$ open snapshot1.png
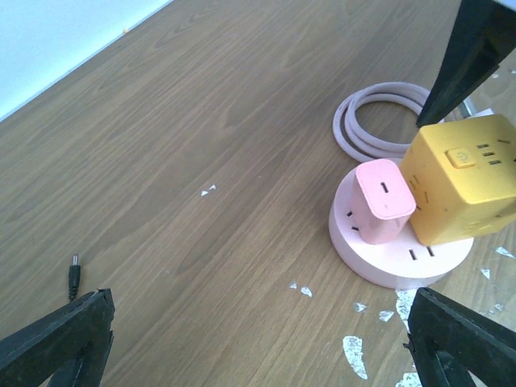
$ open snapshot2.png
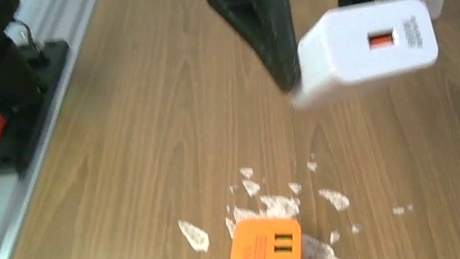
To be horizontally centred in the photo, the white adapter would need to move left.
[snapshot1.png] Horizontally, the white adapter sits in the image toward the right.
